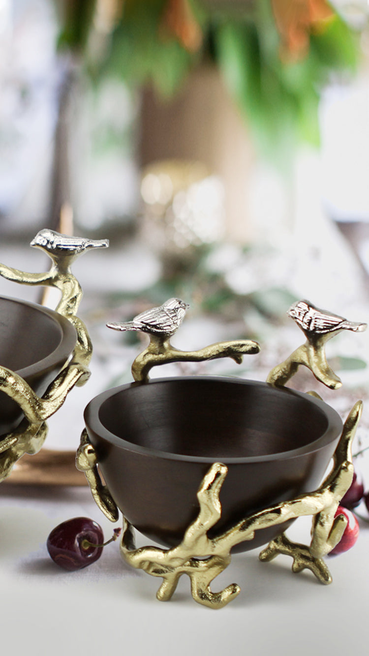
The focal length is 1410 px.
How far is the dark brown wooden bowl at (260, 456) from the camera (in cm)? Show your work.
Edges: (85, 426), (343, 426)
Real size: about 13.5 cm
Size in pixels = 343 - 85 = 258 px
Distance from the camera = focal length * real size / size in pixels = 1410 * 13.5 / 258 = 73.8 cm
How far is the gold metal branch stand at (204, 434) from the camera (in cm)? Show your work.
Edges: (167, 300), (167, 600)
Real size: about 15.6 cm
Size in pixels = 600 - 300 = 300 px
Distance from the camera = focal length * real size / size in pixels = 1410 * 15.6 / 300 = 73.3 cm
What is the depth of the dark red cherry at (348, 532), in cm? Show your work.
Edges: (340, 505), (331, 556)
Real size: about 2.8 cm
Size in pixels = sqrt((340 - 331)^2 + (556 - 505)^2) = 52 px
Distance from the camera = focal length * real size / size in pixels = 1410 * 2.8 / 52 = 75.9 cm
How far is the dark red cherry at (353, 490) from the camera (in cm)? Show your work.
Edges: (355, 473), (340, 505)
Real size: about 2.1 cm
Size in pixels = sqrt((355 - 340)^2 + (505 - 473)^2) = 35 px
Distance from the camera = focal length * real size / size in pixels = 1410 * 2.1 / 35 = 84.6 cm
